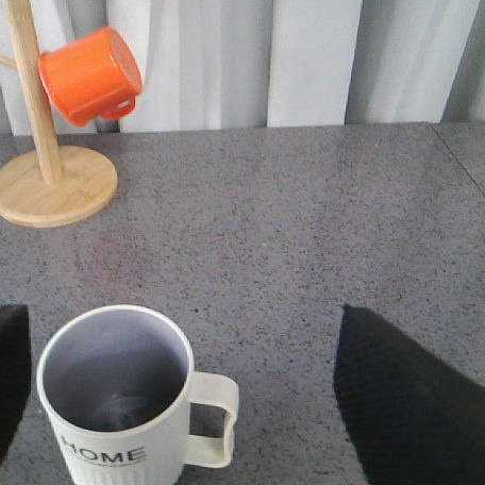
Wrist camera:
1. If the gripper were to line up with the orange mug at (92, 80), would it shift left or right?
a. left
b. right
a. left
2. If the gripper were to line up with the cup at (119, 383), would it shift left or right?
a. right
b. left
b. left
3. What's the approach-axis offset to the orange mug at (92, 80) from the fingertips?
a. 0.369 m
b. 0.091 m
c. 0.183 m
a. 0.369 m
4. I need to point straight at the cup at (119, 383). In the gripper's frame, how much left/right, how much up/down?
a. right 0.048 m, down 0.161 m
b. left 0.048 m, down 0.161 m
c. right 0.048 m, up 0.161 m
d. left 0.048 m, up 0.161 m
b. left 0.048 m, down 0.161 m
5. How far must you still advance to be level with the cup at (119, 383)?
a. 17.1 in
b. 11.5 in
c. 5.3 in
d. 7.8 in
d. 7.8 in
